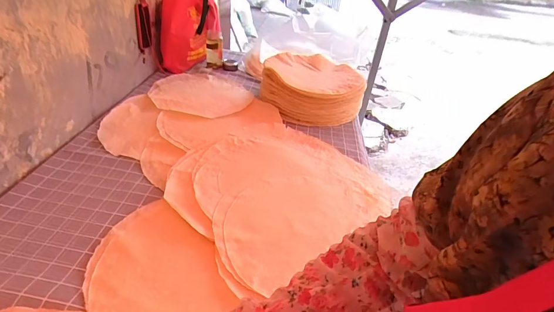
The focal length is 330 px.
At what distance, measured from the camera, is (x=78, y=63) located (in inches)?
36.34

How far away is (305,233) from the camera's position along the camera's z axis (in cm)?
68.2

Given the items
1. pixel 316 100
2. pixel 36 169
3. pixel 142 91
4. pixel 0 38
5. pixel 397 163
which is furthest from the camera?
pixel 397 163

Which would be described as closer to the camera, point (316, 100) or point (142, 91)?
point (316, 100)

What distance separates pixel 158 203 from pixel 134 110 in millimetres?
470

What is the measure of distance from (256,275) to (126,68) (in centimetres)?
91.0

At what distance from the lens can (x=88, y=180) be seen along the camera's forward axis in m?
0.77

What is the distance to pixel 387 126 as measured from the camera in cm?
249.1

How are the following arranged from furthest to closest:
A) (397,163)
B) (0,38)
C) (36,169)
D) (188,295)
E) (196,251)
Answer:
(397,163)
(36,169)
(0,38)
(196,251)
(188,295)

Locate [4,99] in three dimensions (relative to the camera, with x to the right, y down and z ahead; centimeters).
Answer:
(-58.8, -12.2, 71.2)

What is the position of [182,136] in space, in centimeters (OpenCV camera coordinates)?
(-26.9, -5.4, 93.4)

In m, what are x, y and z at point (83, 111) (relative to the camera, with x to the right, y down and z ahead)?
(-0.569, -0.132, 0.966)

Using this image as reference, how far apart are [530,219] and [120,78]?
1.19m

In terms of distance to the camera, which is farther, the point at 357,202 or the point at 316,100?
the point at 316,100

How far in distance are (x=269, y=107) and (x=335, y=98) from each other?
0.22 metres

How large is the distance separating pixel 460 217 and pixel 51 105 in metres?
0.95

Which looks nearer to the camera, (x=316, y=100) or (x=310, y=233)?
(x=310, y=233)

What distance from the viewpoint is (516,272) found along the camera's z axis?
19.3 centimetres

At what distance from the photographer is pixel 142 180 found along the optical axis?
0.79 meters

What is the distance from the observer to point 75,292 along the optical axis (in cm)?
54.1

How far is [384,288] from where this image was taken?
354mm

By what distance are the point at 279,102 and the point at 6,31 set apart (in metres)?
0.71

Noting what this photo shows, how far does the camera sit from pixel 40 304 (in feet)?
1.69
